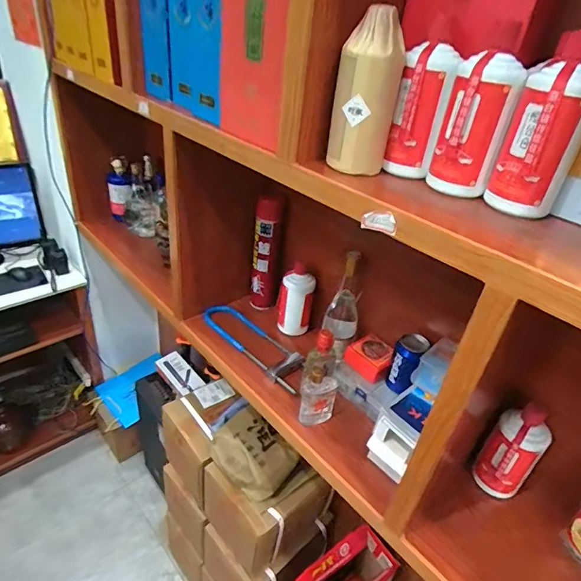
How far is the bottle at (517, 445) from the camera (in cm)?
69.8
